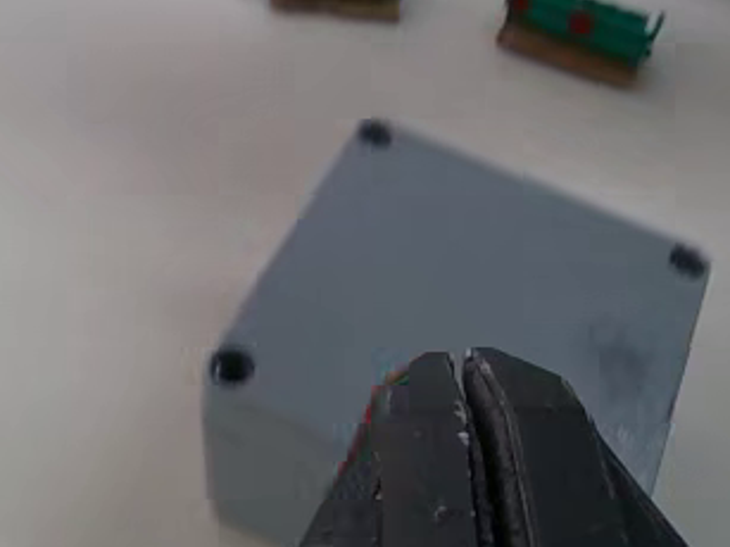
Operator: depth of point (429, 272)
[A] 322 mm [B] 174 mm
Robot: B
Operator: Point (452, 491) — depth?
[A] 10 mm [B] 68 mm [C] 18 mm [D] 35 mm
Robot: B
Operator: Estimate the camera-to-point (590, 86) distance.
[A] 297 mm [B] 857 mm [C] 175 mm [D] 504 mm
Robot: A
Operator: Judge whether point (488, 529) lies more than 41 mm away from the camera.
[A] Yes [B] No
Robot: A
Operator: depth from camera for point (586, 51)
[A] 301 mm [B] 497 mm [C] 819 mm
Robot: A
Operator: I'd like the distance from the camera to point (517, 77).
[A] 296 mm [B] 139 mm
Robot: A
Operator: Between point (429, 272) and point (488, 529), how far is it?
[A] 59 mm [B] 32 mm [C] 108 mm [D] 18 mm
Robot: C
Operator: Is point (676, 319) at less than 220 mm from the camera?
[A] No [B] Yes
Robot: B
